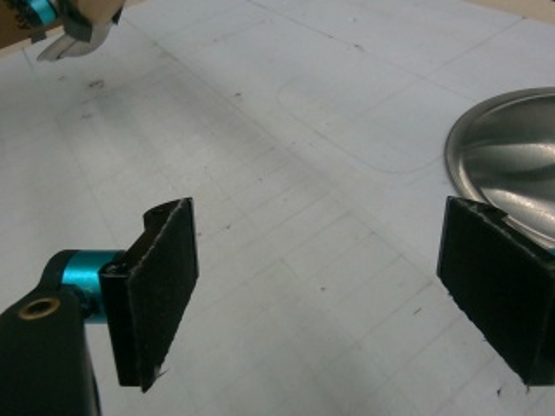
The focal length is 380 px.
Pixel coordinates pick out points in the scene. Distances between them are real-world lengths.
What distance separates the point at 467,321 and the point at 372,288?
0.140 feet

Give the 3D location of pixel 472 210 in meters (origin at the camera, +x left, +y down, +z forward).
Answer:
(-0.048, 0.001, 0.092)

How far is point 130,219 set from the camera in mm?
238

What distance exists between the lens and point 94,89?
0.361 m

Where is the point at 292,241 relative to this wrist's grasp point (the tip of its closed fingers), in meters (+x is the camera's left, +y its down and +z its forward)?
(0.001, 0.012, 0.094)

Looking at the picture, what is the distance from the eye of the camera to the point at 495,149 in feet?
0.727

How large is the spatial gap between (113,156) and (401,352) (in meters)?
0.238

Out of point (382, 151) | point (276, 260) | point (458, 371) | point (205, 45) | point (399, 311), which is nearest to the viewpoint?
point (458, 371)

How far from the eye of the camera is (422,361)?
0.156 meters

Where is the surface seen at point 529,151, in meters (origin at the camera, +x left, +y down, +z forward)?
(-0.145, -0.032, 0.215)

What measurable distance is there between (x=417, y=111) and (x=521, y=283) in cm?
21.1

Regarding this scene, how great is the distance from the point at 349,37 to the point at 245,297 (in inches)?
10.70

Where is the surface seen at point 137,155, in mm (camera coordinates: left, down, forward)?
(104, -39, 280)

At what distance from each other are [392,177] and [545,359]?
16.3 centimetres

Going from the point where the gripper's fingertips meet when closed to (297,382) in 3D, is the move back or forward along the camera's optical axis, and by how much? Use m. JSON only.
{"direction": "forward", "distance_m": 0.046}

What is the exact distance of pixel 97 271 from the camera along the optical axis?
73 mm

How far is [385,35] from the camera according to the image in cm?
34.1

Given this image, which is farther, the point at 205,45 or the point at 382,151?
the point at 205,45

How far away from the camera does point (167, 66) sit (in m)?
0.367

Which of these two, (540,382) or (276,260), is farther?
(276,260)

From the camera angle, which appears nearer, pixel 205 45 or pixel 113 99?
pixel 113 99

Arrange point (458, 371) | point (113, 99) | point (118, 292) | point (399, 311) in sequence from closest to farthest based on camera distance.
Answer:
1. point (118, 292)
2. point (458, 371)
3. point (399, 311)
4. point (113, 99)

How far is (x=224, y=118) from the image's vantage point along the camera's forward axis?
0.294 metres

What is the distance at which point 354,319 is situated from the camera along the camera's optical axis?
0.172 metres

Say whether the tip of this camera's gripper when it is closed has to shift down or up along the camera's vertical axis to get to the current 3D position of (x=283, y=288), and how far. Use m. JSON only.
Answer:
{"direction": "down", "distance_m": 0.034}

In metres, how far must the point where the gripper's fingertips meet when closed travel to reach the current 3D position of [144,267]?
0.052

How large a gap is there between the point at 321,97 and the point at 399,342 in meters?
0.194
